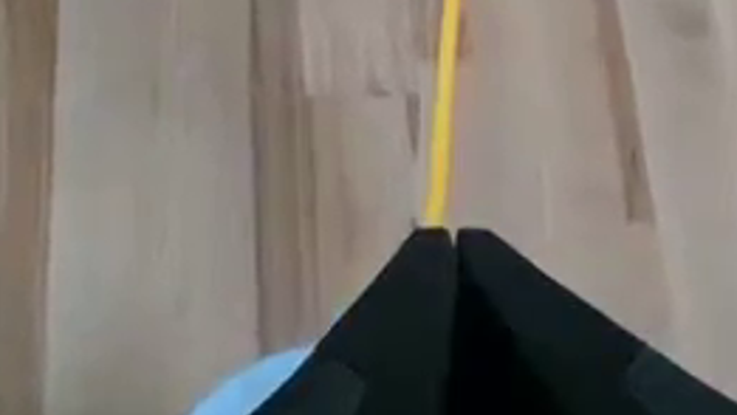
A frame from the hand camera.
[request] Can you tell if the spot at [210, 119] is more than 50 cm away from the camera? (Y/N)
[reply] N
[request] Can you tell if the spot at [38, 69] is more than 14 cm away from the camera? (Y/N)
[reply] Y
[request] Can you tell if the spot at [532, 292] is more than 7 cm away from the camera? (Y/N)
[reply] Y
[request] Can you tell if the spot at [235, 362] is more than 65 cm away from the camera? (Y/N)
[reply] N
